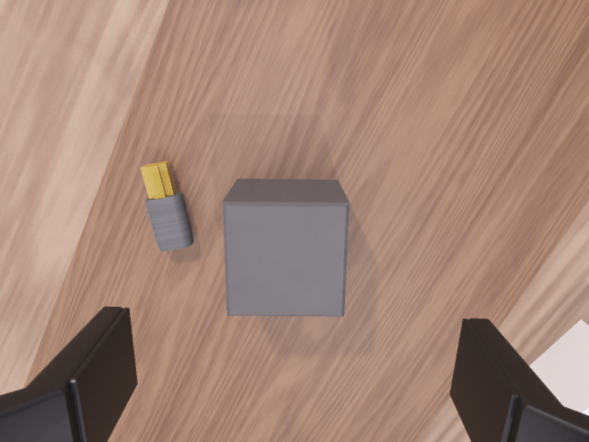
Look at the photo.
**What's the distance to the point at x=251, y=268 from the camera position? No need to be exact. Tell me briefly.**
Roughly 0.17m from the viewpoint.

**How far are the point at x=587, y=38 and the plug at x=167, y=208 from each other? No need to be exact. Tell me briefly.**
~0.20m

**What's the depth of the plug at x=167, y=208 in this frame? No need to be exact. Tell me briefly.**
That's 0.20m.

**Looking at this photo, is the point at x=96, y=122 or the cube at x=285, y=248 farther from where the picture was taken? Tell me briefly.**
The farther one is the point at x=96, y=122.

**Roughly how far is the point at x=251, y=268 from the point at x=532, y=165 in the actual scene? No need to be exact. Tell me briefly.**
0.14m or so.

